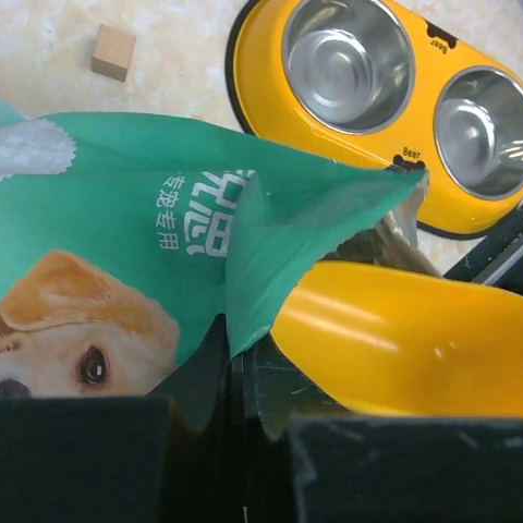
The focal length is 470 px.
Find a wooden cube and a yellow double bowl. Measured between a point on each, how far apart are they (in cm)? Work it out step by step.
Wooden cube: at (114, 46), depth ≈ 38.8 cm
Yellow double bowl: at (362, 87), depth ≈ 48.4 cm
Gap in the image plane ≈ 23.0 cm
Depth gap = 48.4 - 38.8 = 9.6 cm
Total distance = √(gap in the image plane² + depth gap²) = √(23.0² + 9.6²) = 24.9 cm
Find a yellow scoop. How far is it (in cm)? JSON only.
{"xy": [420, 345], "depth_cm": 19.4}
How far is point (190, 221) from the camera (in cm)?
16.1
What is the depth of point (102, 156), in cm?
18.1
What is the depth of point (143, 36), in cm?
42.5
